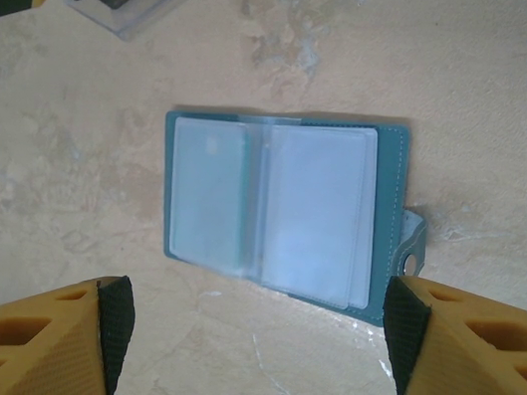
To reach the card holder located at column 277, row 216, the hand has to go right.
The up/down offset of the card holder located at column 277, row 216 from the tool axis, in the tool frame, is 2.5 in down.
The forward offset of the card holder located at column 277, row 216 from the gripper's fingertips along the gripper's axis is 4.7 in.
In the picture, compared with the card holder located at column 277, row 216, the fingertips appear lower.
